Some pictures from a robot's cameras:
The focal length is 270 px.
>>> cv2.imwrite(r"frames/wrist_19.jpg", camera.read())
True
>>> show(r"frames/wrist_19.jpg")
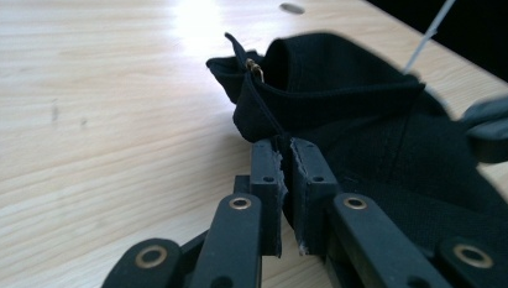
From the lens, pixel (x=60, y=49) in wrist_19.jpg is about 0.293 meters away.
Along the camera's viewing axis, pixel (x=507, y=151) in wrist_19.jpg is 0.104 meters out.
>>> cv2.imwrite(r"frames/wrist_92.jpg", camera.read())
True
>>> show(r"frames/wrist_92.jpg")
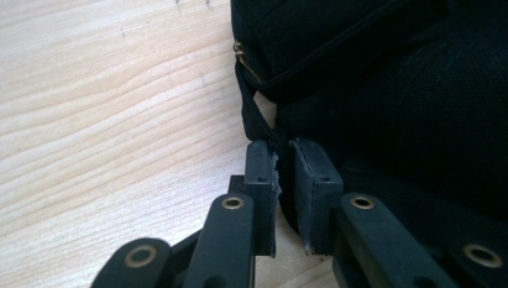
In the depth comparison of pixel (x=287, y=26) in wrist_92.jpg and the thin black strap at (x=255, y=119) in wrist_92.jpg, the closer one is pixel (x=287, y=26) in wrist_92.jpg.
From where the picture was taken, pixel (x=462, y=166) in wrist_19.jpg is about 0.128 meters away.
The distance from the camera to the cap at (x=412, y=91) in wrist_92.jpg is 0.099 meters.
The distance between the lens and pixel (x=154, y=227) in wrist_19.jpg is 0.179 meters.
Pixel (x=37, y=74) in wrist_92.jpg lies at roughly 0.174 meters from the camera.
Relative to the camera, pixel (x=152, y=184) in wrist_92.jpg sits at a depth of 0.135 meters.
